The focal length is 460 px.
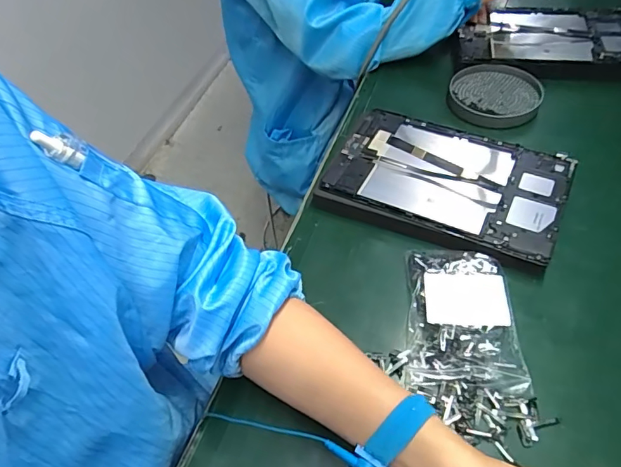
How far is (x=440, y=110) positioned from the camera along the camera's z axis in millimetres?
654

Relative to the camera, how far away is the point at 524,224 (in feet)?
1.50

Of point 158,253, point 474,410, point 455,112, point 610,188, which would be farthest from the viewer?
point 455,112

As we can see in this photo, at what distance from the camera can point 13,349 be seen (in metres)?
0.23

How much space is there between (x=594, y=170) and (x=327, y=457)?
1.422 ft

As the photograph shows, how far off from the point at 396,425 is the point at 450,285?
0.17 metres

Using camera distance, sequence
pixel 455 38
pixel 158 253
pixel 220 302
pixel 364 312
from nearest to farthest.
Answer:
pixel 158 253 < pixel 220 302 < pixel 364 312 < pixel 455 38

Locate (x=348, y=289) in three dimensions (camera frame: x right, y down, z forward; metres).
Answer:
(0.038, 0.056, 0.460)

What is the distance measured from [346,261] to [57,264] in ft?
0.98

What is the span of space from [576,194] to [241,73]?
60.7cm

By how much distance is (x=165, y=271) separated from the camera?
28.7 cm

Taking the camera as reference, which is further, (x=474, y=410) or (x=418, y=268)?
(x=418, y=268)

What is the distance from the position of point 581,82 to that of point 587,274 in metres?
0.32

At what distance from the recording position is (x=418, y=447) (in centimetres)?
28.7

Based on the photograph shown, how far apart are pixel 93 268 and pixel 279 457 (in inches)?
8.69

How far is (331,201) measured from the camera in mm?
507

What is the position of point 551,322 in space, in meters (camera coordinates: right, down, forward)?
(0.219, 0.080, 0.422)

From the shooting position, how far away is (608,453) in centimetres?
35.1

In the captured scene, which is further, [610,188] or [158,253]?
[610,188]

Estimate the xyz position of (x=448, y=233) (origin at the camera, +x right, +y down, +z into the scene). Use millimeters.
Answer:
(138, 0, 465)

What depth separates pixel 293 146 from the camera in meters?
0.87

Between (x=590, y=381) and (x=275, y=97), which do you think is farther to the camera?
(x=275, y=97)

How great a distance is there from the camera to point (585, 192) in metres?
0.51
